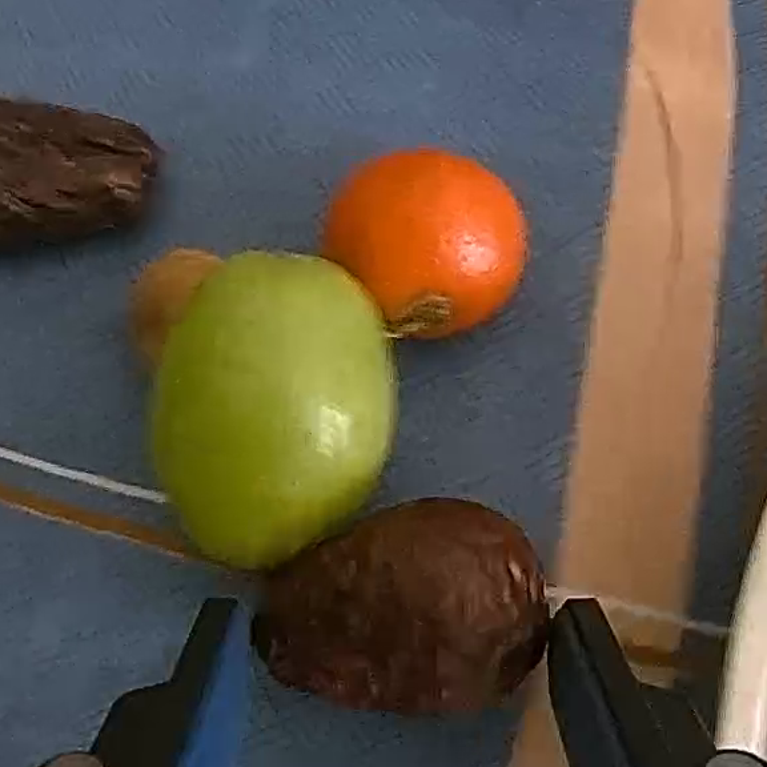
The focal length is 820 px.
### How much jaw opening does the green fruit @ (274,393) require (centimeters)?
4 centimeters

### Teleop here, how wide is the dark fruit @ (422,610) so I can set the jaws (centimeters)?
4 centimeters

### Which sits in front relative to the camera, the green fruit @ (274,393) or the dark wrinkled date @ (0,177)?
The green fruit

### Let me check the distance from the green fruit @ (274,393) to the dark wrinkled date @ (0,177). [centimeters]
8 centimeters

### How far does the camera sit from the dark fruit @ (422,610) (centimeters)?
11 centimeters

